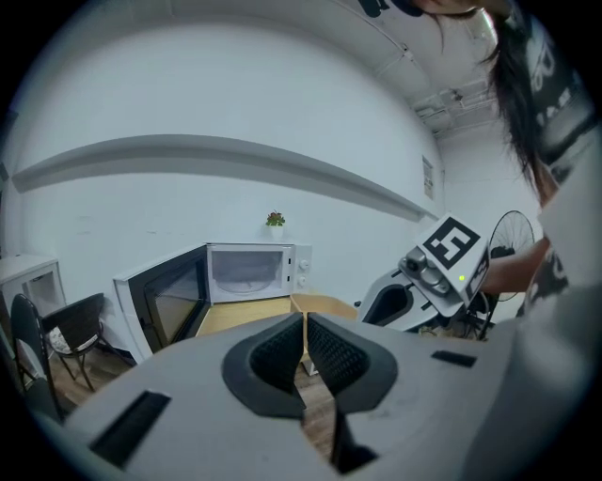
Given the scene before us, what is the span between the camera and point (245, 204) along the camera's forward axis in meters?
0.805

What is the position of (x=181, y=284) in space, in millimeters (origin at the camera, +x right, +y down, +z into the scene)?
(-303, 111, 283)

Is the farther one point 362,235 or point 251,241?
point 362,235

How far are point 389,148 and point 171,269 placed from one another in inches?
67.26

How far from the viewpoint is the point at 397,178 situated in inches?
45.84

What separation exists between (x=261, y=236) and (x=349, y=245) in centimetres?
71.9

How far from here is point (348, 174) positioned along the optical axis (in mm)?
950

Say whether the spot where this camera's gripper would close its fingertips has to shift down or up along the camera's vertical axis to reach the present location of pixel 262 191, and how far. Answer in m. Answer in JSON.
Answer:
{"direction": "up", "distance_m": 0.358}

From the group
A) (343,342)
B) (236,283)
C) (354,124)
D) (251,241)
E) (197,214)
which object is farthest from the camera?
(354,124)

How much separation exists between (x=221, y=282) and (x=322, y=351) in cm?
64.9

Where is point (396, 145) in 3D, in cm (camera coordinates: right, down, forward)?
(98.0, -99.4, 115.8)

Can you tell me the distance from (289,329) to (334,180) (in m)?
1.124

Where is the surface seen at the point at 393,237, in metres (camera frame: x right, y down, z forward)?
(1.020, -0.033, 1.432)

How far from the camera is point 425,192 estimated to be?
147.4cm

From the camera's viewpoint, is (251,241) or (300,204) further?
(300,204)

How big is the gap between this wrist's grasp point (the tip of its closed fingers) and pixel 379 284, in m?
0.132

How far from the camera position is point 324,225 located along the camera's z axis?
1045 mm

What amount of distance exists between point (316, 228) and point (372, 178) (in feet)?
1.997

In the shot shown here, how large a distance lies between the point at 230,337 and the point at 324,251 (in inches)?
40.22

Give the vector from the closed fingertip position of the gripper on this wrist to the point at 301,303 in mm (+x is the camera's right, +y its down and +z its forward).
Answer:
(-10, 86, 184)

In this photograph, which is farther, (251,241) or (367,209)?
(367,209)

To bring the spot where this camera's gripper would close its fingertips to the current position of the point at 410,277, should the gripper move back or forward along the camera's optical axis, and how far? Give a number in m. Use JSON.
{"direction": "forward", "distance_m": 0.051}

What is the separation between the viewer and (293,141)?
28.66 inches

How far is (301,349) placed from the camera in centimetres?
9.4

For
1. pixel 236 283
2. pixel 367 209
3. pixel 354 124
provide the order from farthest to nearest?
pixel 367 209 → pixel 354 124 → pixel 236 283

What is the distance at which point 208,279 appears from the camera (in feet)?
1.491

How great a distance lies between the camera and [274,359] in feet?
0.216
